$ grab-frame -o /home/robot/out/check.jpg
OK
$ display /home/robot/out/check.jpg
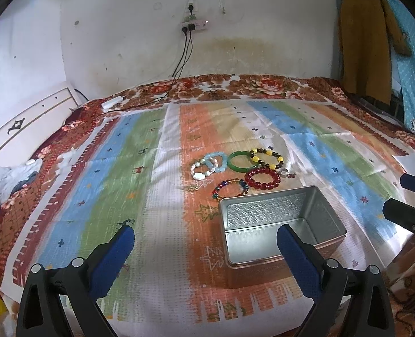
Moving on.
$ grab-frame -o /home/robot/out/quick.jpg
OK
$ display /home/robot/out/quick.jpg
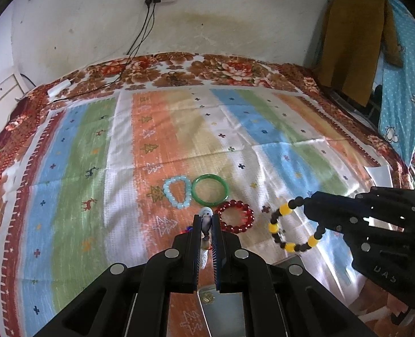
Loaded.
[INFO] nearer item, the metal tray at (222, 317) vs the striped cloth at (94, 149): metal tray
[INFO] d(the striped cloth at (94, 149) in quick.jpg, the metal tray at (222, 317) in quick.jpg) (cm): 44.1
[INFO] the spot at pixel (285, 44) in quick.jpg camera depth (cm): 91.4
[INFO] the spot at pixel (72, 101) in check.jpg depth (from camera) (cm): 90.6
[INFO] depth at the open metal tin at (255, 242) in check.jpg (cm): 22.2
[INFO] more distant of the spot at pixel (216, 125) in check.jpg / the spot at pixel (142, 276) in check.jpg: spot at pixel (216, 125) in check.jpg
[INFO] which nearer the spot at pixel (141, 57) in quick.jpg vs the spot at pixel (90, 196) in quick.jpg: spot at pixel (90, 196) in quick.jpg
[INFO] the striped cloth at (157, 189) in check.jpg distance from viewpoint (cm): 32.5
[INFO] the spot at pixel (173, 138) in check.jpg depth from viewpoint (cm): 50.8
